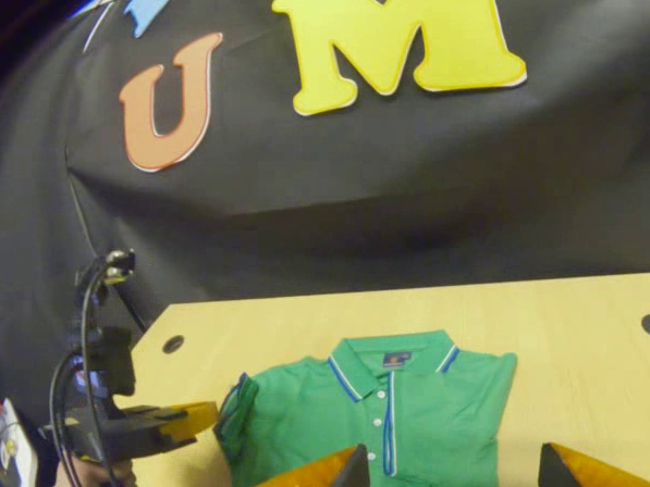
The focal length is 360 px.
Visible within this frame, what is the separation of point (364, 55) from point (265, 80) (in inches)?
6.70

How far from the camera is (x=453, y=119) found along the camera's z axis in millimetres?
435

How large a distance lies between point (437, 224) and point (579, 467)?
0.484 meters

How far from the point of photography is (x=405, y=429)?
31.2 centimetres

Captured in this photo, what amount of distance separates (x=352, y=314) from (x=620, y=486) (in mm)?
505

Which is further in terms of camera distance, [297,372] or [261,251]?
[261,251]

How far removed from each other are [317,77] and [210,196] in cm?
32.1

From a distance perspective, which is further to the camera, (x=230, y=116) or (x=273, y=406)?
(x=230, y=116)

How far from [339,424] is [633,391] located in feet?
1.155

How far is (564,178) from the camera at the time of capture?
409 millimetres

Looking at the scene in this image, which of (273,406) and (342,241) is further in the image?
(342,241)

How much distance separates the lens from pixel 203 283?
0.824 m

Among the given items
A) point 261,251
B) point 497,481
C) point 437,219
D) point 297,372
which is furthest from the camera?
point 261,251

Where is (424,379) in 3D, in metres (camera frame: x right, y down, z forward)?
(0.111, 0.183, 0.370)

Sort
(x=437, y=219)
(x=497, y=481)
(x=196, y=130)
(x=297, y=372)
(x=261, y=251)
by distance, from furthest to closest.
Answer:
(x=261, y=251), (x=196, y=130), (x=437, y=219), (x=297, y=372), (x=497, y=481)

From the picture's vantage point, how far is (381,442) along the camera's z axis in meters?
0.309

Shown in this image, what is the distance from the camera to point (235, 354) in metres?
0.544

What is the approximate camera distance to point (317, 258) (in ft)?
2.167

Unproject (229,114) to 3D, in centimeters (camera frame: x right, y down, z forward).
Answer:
(-19.0, -25.9, 56.9)

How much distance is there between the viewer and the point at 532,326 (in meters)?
0.399

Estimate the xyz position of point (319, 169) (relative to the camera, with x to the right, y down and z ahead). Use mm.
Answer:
(-15, -136, 560)

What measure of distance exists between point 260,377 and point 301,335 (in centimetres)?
10.8

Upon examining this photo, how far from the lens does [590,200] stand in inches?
15.99
